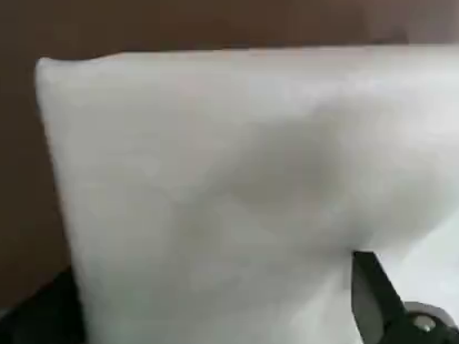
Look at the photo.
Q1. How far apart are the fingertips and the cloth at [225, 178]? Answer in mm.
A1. 48

